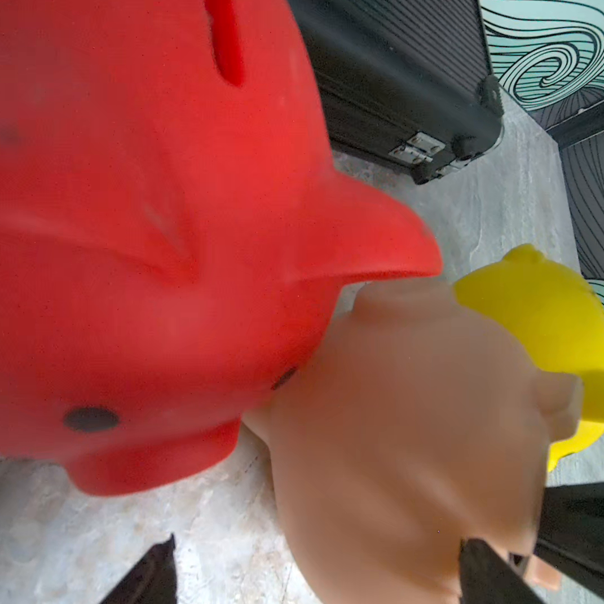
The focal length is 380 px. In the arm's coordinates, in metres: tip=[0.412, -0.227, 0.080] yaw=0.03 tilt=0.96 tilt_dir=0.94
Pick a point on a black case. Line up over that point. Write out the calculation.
Black case: pixel (398, 47)
Going straight down, the gripper lands at: (199, 513)
Error right in the picture: about 0.055 m
Error up in the picture: about 0.191 m
Picture right, in the arm's axes = (cos(yaw), sin(yaw)) = (cos(0.03), sin(0.03)) = (1.000, 0.030)
Picture up, in the arm's axes = (-sin(yaw), cos(yaw)) = (-0.030, 1.000)
Move = error right * picture right + error up * picture up = 0.055 * (1.000, 0.030) + 0.191 * (-0.030, 1.000) = (0.049, 0.193) m
Goal = tip + move = (0.412, -0.227) + (0.049, 0.193) = (0.461, -0.034) m
Distance to move = sqrt(0.049^2 + 0.193^2) = 0.199 m
Lined up to begin with (within 0.02 m)? 0.199 >= 0.02, so no
